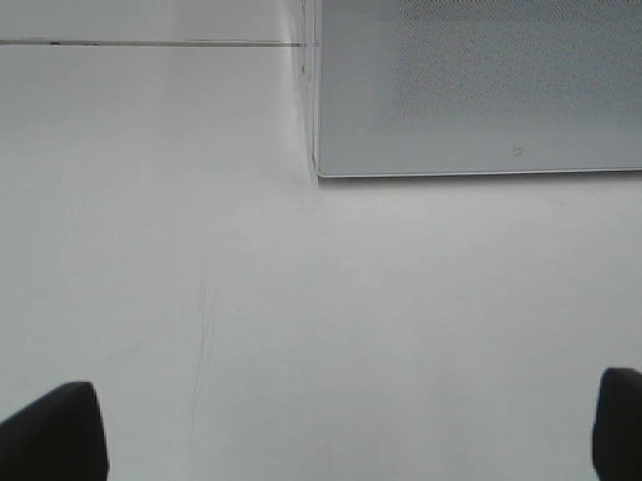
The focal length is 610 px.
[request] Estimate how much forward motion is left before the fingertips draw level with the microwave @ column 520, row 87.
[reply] About 423 millimetres
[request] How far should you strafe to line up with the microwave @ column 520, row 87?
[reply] 141 millimetres right
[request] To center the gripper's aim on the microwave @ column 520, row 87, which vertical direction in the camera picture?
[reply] Up
